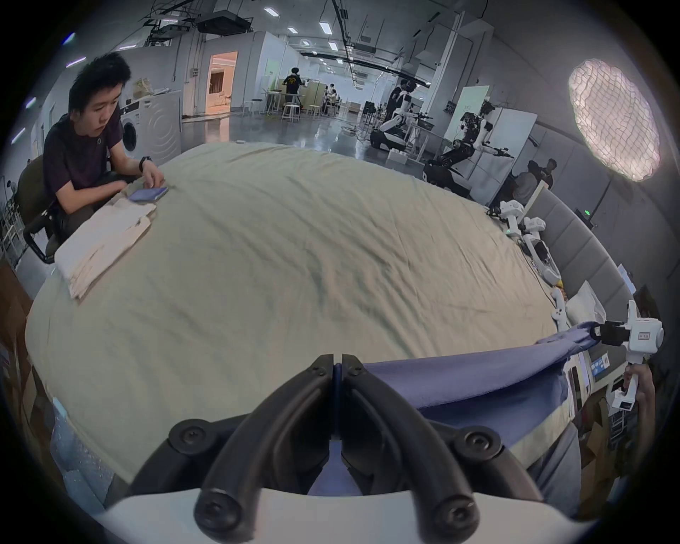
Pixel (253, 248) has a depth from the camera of 331 millimeters.
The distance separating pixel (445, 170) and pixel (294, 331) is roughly 2794 millimeters.
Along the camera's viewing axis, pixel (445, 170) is 2186 millimeters out.
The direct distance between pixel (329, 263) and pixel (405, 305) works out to 150 millimeters.
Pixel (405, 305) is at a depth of 327 millimeters.
